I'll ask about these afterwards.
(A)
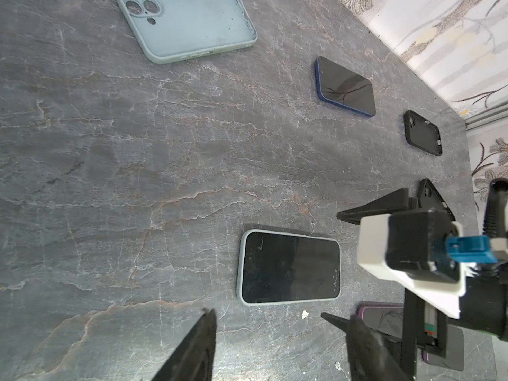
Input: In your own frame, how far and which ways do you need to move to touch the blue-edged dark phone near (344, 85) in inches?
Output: The fingertips need to go 4.5 inches right, 2.4 inches up and 14.8 inches forward.
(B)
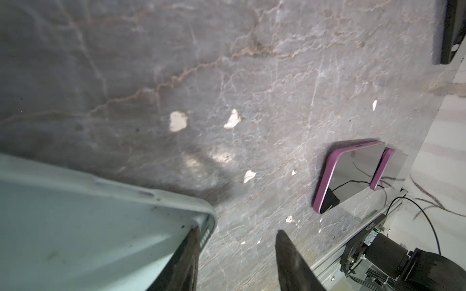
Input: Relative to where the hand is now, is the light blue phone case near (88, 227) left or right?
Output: Confirmed: left.
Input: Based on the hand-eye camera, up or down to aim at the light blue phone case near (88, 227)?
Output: I'd say up.
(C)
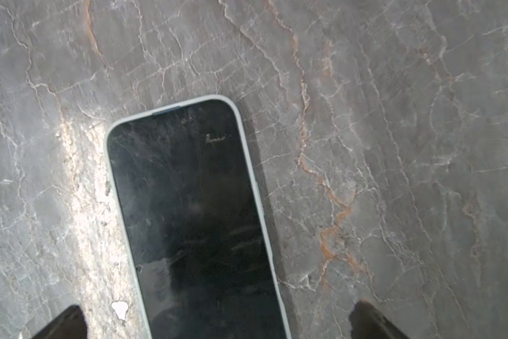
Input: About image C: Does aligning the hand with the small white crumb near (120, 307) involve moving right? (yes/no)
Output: No.
